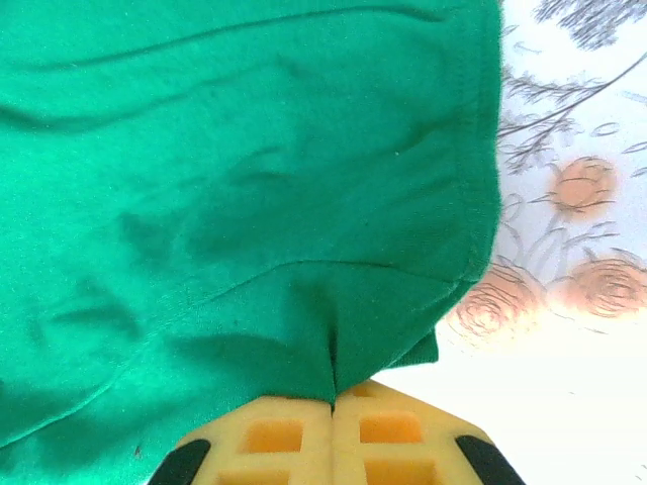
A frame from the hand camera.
Depth estimate for pixel <450, 398>, please. In centimetres, please. Format: JSON
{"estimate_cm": 14.5}
Depth comparison between pixel <505, 260> and pixel <169, 285>: which is farther? Format: JSON
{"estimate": "pixel <169, 285>"}
What depth would a depth sensor at the camera report for pixel <456, 370>, in centimetres? Format: JSON
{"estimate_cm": 14.4}
how far past pixel <345, 296> is pixel <163, 97>, depth-wise
In centimetres, please. Format: JSON
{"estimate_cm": 2.3}
Tell me the distance from the viewpoint to pixel <10, 215>. In centimetres, please. Format: JSON
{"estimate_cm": 17.4}
Give me the direct distance from pixel <10, 215> to pixel <345, 296>. In centimetres, please. Format: JSON
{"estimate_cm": 15.5}
Tell me how far it is between pixel <169, 285> and pixel <505, 260>. In centimetres, please. Format: JSON
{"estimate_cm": 13.1}
